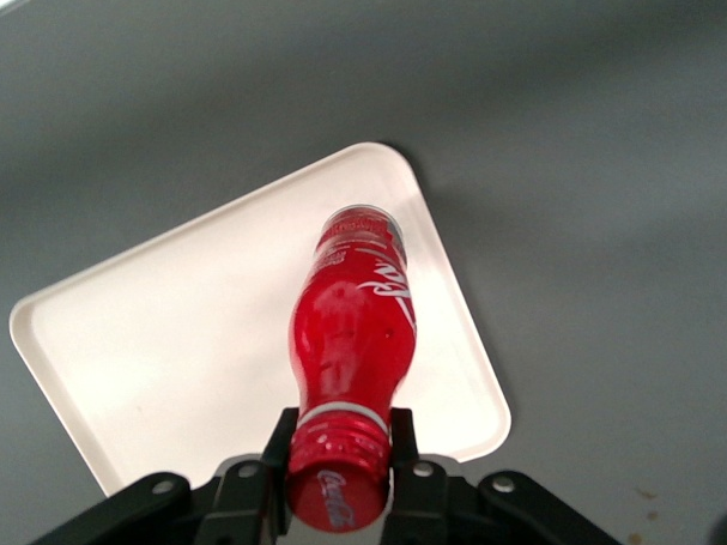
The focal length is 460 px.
Query: Depth ordering question: point (x=343, y=418) in front of point (x=555, y=24) relative to the camera?
Result: Yes
Query: What's the 3D distance point (x=401, y=479) to point (x=132, y=271)? In mm, please. Roughly is fine.
Result: About 346 mm
Query: How far from the camera would you say point (x=132, y=271) is? In mm, please. Roughly is fine.
Result: About 383 mm
